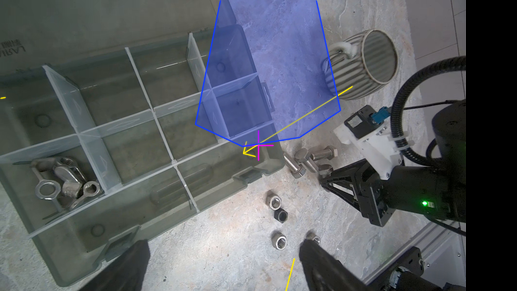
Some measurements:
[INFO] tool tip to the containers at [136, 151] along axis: 143mm
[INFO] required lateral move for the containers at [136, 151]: left
